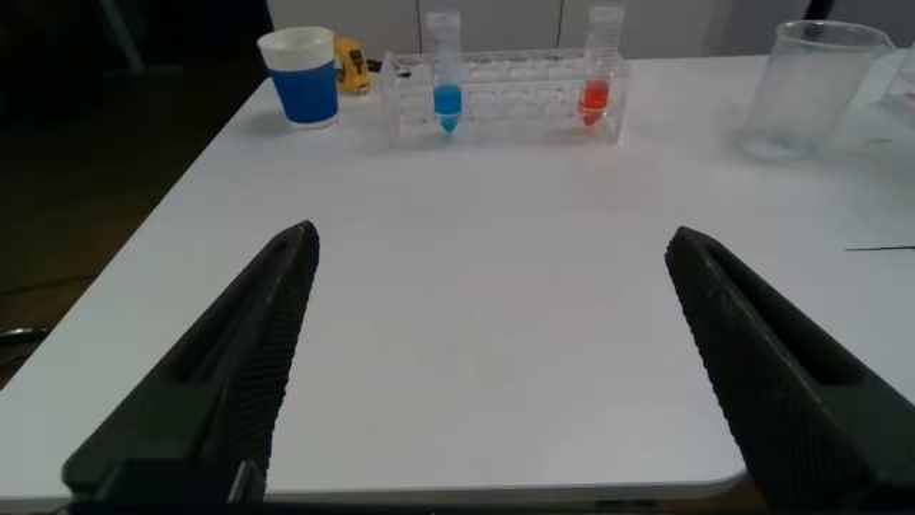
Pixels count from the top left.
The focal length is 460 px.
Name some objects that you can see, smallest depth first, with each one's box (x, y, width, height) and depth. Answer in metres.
clear plastic beaker: [739, 20, 156, 140]; 0.377 m
tube with red liquid: [579, 4, 46, 122]; 0.407 m
tube with blue liquid: [426, 10, 36, 123]; 0.418 m
clear test tube rack: [380, 49, 250, 97]; 0.446 m
blue and white cup: [257, 27, 82, 102]; 0.466 m
yellow tape measure: [335, 37, 35, 57]; 0.580 m

